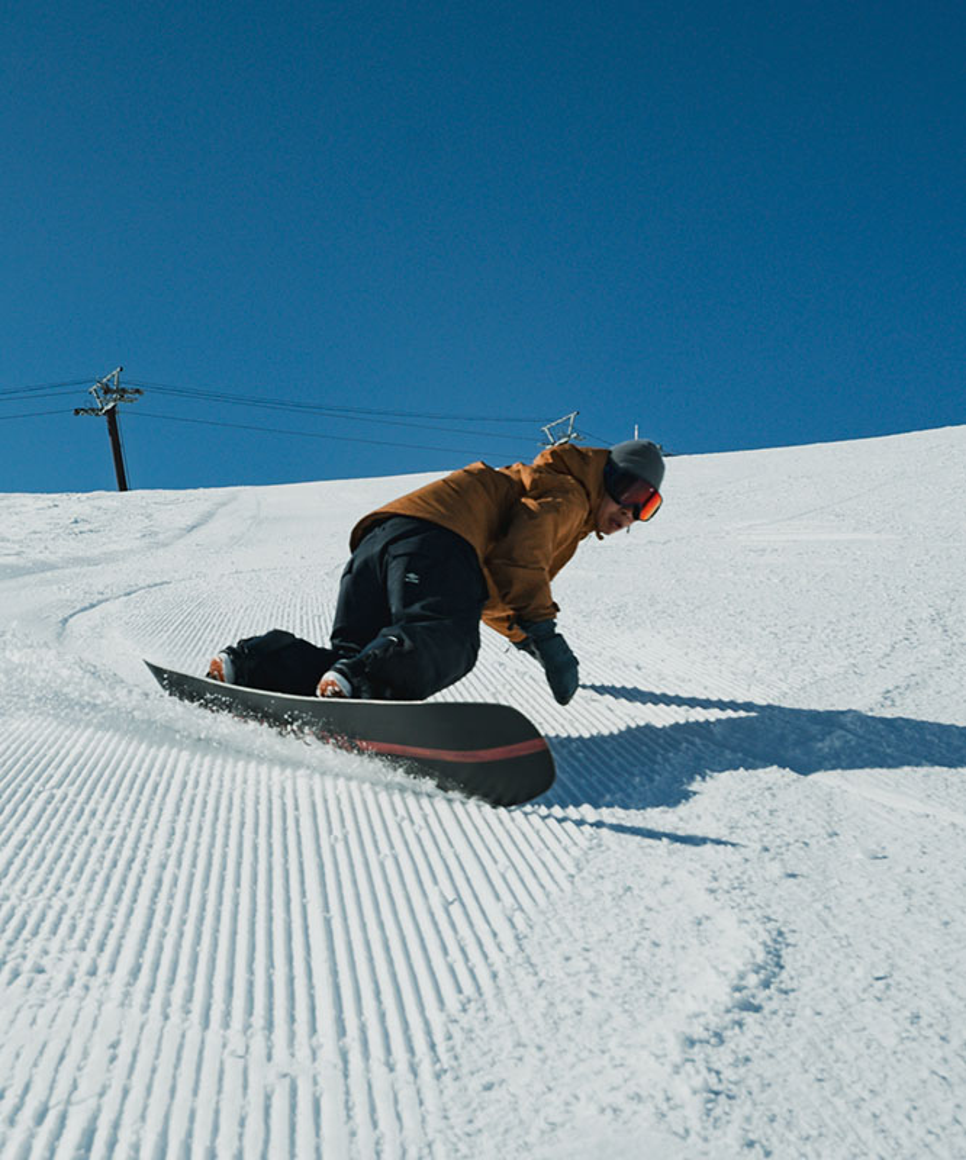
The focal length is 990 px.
the snowboard base z-depth ... 8 feet
Euclidean the snowboarder at column 460, row 574–the snowboard base at column 401, row 734 ... 2 feet
